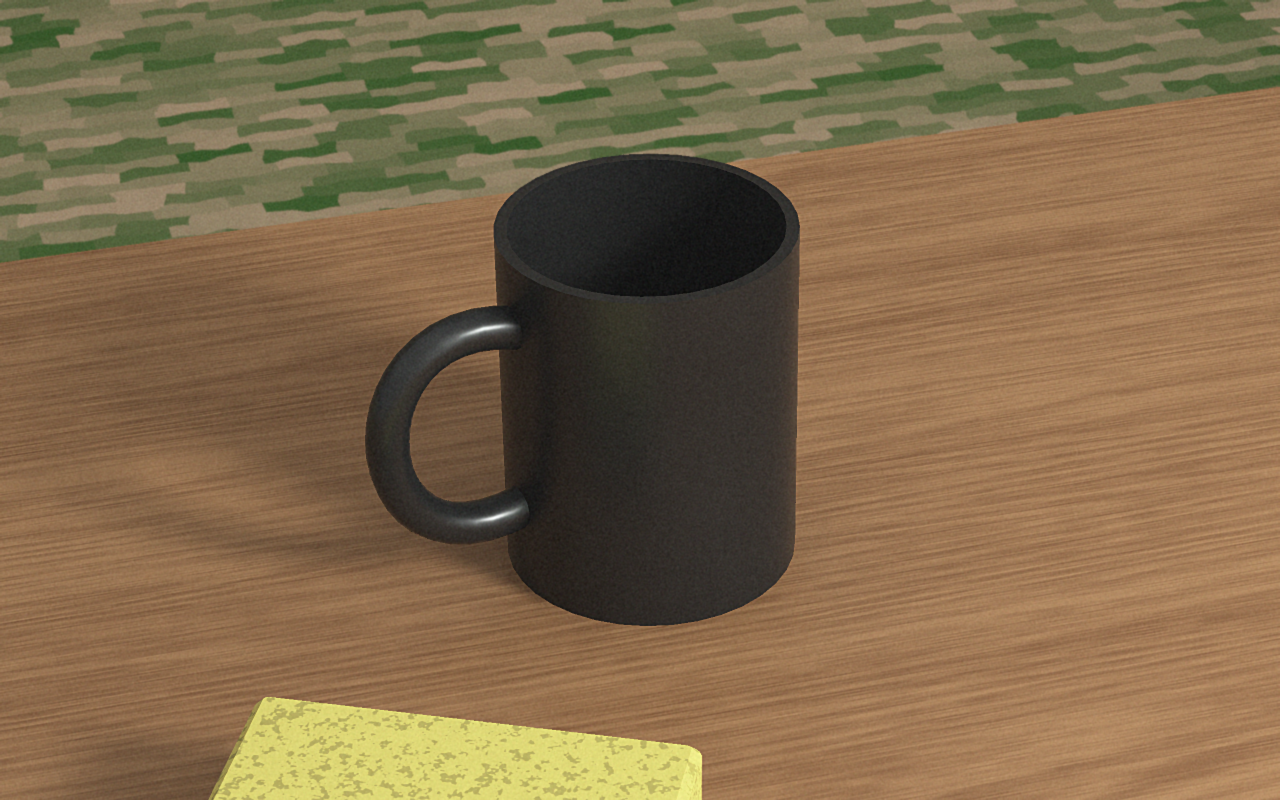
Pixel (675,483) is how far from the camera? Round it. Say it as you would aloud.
twenty-seven inches
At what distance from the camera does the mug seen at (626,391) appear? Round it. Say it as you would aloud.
twenty-seven inches
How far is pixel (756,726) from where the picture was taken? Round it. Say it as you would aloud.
twenty-seven inches
